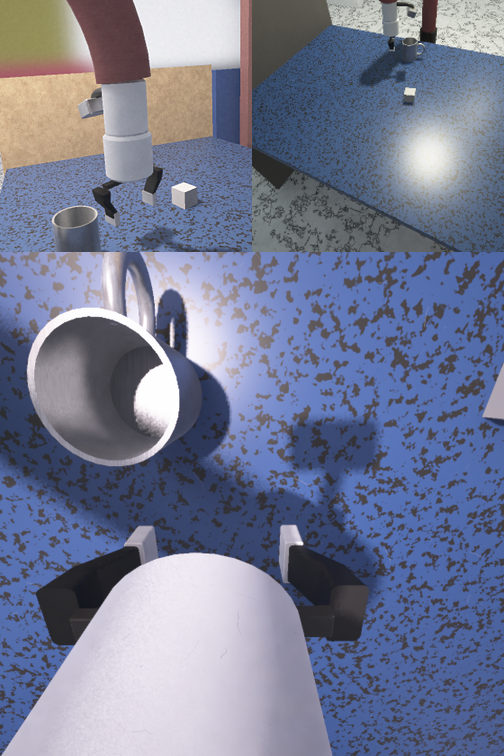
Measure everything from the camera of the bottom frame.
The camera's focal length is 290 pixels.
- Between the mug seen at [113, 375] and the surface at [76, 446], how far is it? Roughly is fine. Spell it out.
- Eighty-eight millimetres.
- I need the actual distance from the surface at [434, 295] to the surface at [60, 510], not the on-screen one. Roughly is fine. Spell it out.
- Three hundred twenty-eight millimetres.
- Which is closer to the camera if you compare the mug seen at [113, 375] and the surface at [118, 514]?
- The mug seen at [113, 375].
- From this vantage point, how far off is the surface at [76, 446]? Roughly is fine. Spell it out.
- One hundred forty-four millimetres.
